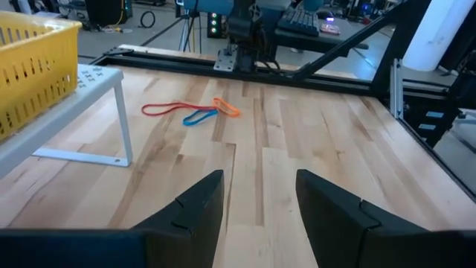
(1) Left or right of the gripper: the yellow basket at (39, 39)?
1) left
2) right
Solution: 1
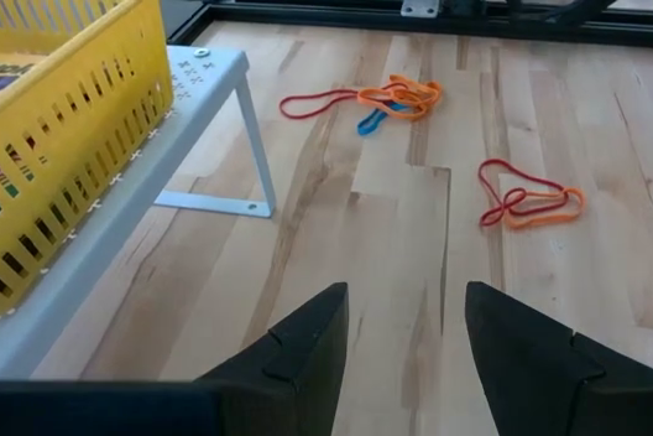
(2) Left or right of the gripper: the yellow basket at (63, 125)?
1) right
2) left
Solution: 2
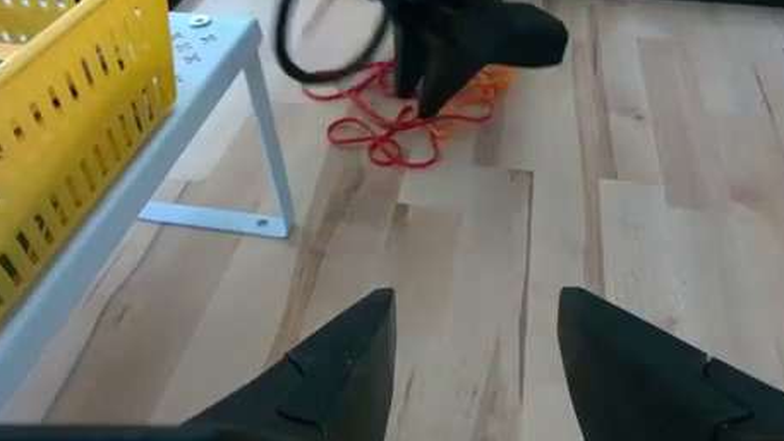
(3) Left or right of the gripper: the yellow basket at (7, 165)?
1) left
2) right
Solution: 1
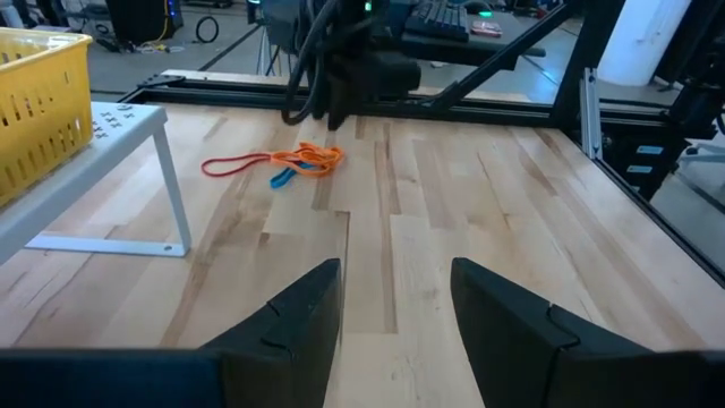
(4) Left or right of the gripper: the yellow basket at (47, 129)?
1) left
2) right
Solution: 1
